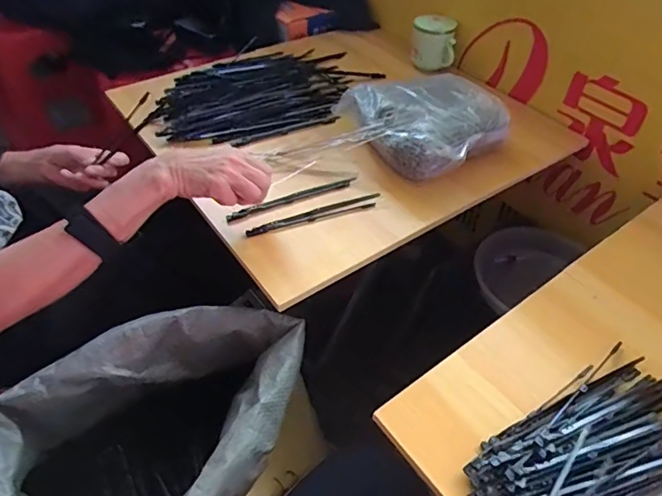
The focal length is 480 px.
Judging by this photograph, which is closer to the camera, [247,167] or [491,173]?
[247,167]

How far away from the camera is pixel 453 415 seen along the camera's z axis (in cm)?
45.3

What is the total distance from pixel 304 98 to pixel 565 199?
0.512m

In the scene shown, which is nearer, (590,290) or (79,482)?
(590,290)

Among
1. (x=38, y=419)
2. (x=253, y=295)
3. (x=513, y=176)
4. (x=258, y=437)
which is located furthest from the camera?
(x=253, y=295)

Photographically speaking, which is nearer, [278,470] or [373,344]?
[278,470]

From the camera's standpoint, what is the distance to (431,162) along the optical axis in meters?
0.665

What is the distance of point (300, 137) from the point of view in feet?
2.498

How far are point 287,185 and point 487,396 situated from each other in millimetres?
368

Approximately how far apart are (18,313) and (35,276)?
0.045 meters

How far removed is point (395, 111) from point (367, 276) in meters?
0.336

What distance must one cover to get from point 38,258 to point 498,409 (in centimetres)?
47.5

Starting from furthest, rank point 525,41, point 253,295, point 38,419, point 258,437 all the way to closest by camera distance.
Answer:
point 253,295 → point 525,41 → point 38,419 → point 258,437

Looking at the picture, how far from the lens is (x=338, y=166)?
2.329 ft

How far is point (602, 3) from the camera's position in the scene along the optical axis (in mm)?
864

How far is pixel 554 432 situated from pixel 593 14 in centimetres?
81.8

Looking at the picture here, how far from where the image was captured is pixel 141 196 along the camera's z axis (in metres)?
0.533

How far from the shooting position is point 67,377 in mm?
596

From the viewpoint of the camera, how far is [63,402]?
612 mm

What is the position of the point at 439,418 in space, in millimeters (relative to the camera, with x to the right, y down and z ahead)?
(103, 161, 452)

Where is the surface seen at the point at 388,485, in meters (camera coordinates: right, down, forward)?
(0.062, 0.256, 0.519)

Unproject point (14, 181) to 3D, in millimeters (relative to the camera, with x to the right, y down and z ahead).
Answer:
(-470, -99, 751)

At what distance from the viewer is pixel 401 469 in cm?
52.5
